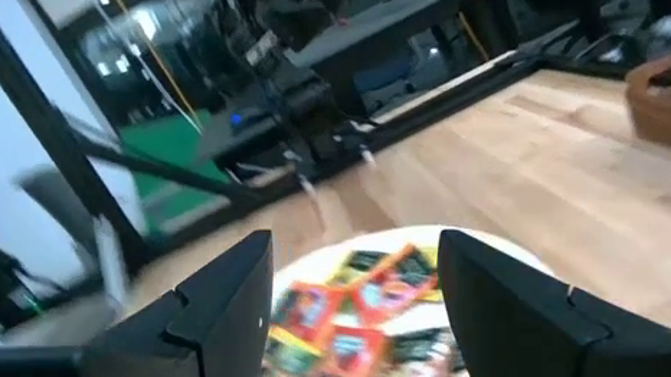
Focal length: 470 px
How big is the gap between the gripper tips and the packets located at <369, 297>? That's about 12 inches.
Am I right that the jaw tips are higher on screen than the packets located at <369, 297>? Yes.
